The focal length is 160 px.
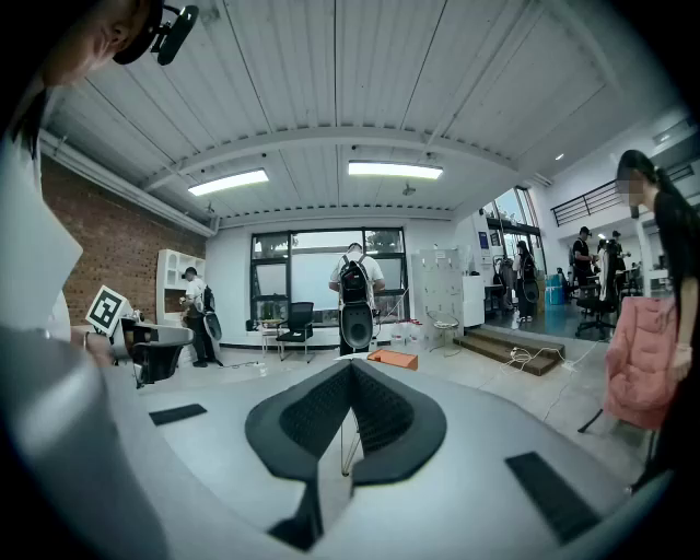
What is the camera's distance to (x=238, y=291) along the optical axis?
3.262 metres

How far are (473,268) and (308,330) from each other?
12.244ft

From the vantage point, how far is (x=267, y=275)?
3647mm

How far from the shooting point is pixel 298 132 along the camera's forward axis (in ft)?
4.808

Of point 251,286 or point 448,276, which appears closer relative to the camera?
point 448,276

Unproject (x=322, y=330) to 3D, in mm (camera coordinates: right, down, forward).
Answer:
(-626, 1087, 3339)

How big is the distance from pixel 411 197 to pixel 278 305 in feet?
12.312

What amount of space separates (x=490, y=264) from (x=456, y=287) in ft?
5.906

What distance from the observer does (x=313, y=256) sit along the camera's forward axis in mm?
3752

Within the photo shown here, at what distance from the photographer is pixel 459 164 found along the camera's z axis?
2.030 metres

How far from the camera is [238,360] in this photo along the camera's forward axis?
2466mm

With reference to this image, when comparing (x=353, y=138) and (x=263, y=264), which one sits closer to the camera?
(x=353, y=138)

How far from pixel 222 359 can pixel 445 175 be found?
5155 mm

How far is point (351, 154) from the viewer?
6.472ft

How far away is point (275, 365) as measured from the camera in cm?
239.8

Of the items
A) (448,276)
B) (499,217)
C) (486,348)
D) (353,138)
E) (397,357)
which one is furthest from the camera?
(499,217)

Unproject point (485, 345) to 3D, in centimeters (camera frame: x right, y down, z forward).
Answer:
(224.8, 112.1, 224.7)

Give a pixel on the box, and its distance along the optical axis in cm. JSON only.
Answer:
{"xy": [393, 358], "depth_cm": 85.3}
